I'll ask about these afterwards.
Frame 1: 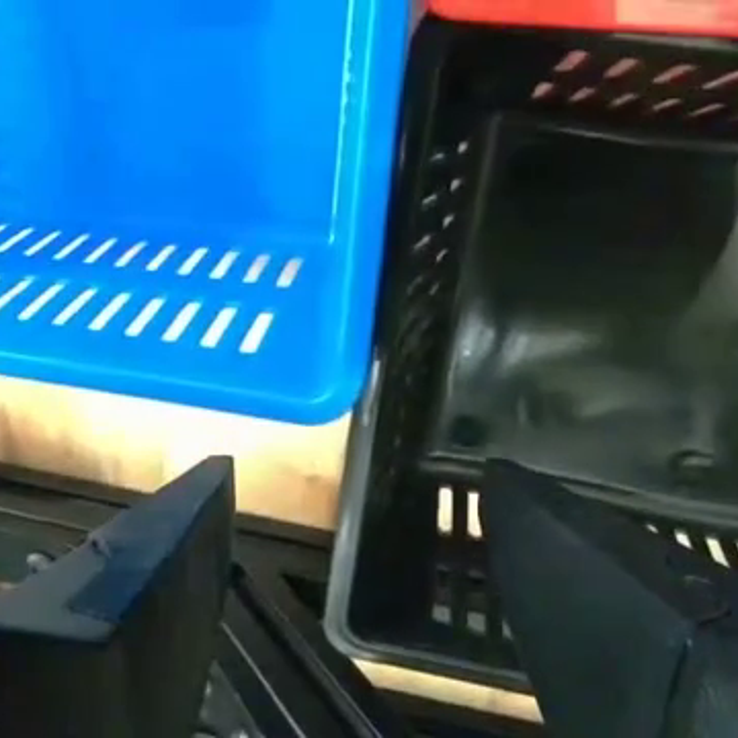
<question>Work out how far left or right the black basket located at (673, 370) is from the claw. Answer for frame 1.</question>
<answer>76 millimetres to the right</answer>
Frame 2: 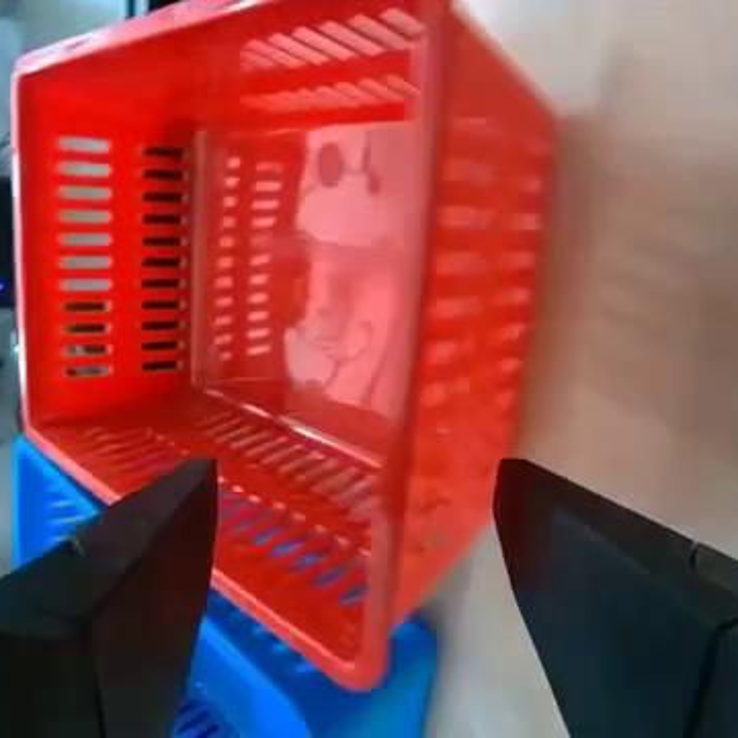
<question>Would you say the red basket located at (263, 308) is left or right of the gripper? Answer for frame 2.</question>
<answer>left</answer>
